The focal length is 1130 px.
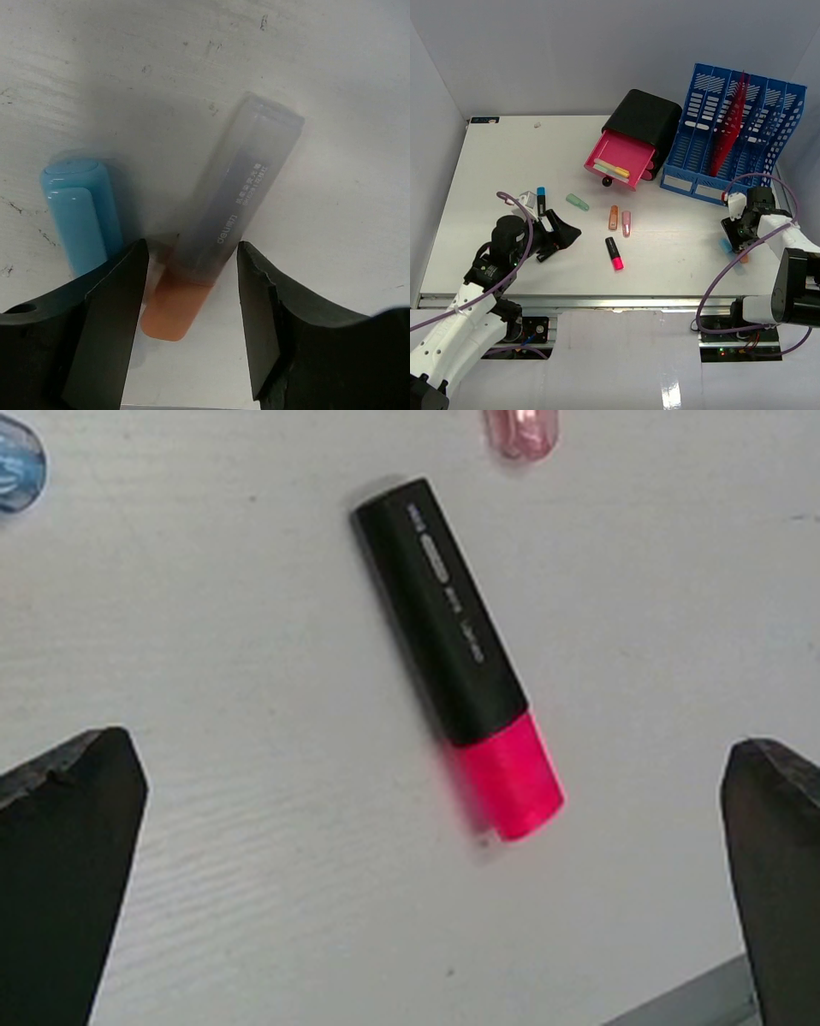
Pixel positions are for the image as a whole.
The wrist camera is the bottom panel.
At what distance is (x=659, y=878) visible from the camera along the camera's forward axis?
1.261 feet

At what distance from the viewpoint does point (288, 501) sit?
0.295 meters

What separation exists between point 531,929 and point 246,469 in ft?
0.531

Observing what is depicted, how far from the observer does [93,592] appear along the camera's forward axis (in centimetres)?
26.4

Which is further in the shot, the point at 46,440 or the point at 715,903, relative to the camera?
the point at 715,903

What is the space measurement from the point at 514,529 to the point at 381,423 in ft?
0.184

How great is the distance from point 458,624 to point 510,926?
95 mm

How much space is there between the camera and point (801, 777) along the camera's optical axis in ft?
0.402

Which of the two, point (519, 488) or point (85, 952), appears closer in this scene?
point (85, 952)

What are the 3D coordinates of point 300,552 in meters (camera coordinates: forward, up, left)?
(0.298, 0.044, 0.029)

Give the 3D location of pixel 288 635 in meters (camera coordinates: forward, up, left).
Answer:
(0.296, 0.022, 0.031)

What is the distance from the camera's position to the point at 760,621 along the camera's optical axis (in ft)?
1.376

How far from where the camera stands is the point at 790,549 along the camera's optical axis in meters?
0.430

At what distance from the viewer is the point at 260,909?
29.2 centimetres

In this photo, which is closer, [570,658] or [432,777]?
[432,777]

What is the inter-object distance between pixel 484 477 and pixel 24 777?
23.3cm

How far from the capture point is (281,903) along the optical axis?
29.6cm
